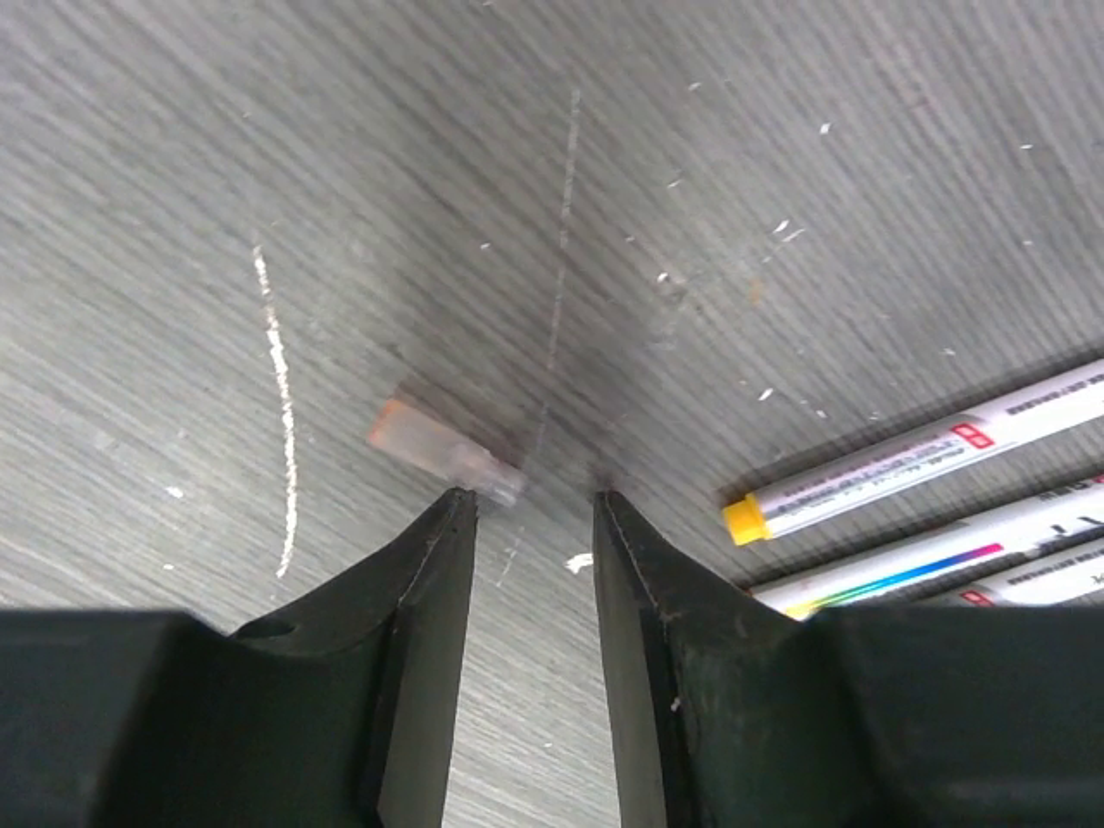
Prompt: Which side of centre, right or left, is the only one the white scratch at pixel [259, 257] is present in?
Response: left

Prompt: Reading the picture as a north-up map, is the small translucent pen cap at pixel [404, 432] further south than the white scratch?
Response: yes

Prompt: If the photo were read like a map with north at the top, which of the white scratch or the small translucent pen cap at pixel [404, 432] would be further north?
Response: the white scratch

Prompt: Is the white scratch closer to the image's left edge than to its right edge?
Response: yes

